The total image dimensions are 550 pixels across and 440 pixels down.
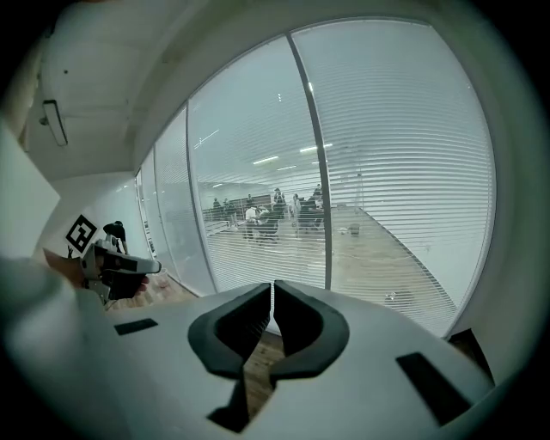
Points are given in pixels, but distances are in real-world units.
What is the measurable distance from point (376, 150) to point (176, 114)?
73.32 inches

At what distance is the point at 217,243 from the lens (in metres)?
1.083

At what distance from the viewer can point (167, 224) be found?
60.60 inches

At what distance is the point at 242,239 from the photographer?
936mm

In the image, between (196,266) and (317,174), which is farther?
(196,266)

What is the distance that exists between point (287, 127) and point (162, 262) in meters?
3.106

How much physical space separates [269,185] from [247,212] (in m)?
0.244

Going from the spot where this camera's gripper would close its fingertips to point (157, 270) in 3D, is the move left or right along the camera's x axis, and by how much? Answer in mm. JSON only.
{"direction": "left", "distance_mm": 213}

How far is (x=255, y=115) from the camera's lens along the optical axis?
0.680 meters

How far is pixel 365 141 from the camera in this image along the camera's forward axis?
1.557 feet

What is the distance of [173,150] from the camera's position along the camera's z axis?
1.138m

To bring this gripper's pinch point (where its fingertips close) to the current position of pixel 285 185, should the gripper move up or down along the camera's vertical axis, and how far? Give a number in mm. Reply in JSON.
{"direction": "up", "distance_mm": 236}

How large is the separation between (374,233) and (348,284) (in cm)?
33.2

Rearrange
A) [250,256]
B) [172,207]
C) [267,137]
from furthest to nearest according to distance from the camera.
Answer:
[172,207], [250,256], [267,137]

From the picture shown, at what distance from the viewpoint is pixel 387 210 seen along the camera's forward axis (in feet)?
1.619

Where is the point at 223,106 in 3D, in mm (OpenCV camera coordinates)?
(-380, -844, 761)

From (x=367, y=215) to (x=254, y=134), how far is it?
30.54 inches

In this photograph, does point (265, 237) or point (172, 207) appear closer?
point (265, 237)

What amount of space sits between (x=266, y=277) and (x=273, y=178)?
2.295ft

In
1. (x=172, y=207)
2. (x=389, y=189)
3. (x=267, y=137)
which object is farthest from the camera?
(x=172, y=207)

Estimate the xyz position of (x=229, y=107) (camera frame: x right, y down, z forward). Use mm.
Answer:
(-321, -797, 744)

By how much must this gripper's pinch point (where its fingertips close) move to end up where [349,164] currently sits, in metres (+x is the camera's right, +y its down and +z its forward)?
(0.366, -0.305, 0.429)

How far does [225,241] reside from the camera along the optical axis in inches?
40.56

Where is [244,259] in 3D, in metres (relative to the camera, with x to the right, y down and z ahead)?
(-0.226, 0.324, 0.975)

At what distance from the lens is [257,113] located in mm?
673

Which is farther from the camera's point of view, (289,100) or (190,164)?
(190,164)

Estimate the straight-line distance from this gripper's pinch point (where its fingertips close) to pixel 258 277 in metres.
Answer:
0.948
